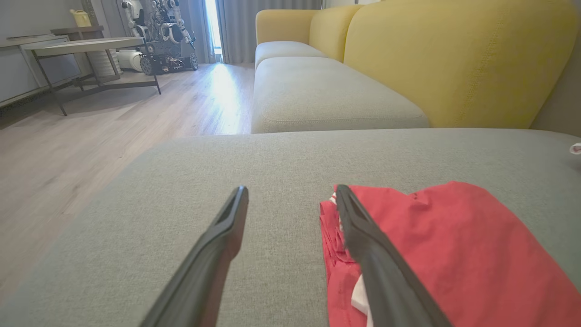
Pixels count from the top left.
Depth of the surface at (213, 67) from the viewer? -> 310.6 centimeters
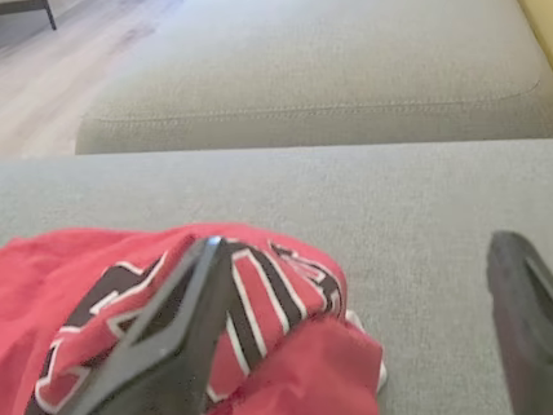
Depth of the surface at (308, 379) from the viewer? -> 19.8 centimeters
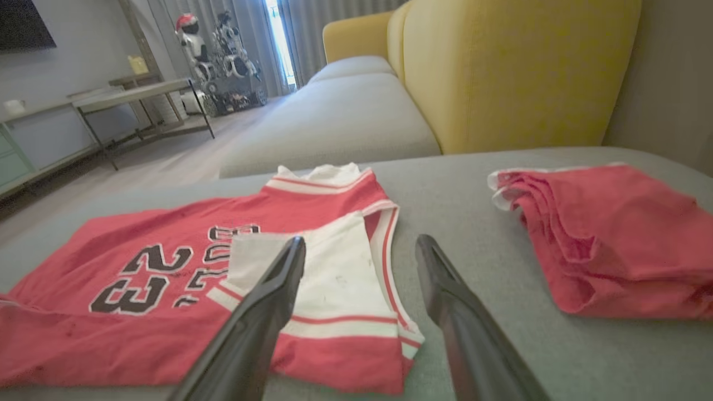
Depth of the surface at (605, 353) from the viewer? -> 16.2 centimeters
